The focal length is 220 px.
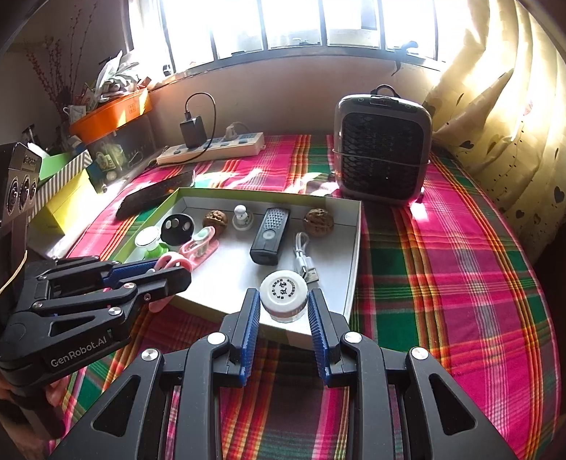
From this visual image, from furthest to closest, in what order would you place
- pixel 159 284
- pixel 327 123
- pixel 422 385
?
1. pixel 327 123
2. pixel 159 284
3. pixel 422 385

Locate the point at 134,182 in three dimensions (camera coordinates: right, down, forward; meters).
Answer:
(-0.362, -0.121, 0.449)

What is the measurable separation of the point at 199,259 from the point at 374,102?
0.254 m

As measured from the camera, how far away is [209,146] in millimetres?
425

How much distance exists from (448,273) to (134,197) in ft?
1.621

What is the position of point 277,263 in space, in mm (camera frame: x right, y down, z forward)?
(-5, 32, 215)

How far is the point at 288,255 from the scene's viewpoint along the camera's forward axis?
22.1 cm

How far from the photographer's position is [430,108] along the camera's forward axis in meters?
0.351

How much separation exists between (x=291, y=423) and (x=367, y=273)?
0.147m

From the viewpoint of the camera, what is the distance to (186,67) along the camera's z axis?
474mm

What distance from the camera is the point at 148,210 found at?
0.327 m

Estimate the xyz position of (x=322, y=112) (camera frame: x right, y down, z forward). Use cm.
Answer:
(9.6, -28.4, 48.1)

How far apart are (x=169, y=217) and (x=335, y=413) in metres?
0.266

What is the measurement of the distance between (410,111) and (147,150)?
0.681m

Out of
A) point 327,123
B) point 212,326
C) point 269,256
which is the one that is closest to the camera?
point 212,326

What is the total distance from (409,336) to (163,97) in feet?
2.506

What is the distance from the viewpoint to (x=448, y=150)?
0.393 meters

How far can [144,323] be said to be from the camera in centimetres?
17.6

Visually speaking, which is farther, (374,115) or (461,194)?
(461,194)

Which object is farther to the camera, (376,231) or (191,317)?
(376,231)

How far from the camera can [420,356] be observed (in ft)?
0.197

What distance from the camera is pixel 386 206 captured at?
0.264m

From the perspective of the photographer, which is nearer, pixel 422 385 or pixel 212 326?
pixel 422 385
